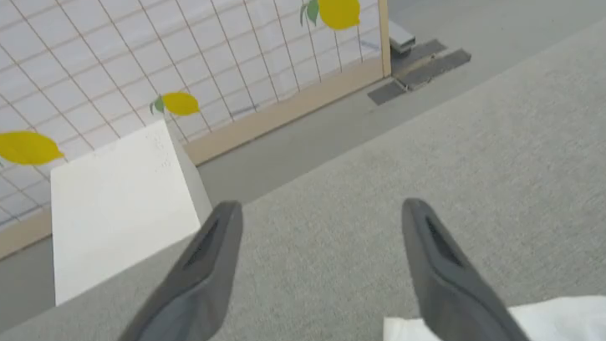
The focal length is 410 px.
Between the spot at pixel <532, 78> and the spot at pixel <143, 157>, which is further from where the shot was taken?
the spot at pixel <143, 157>
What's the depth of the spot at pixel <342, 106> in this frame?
90.7 cm
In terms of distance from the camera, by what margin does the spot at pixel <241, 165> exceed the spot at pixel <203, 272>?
78.6 cm
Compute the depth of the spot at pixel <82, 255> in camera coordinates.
59.4 cm
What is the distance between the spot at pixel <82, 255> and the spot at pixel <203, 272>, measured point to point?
60.5 cm
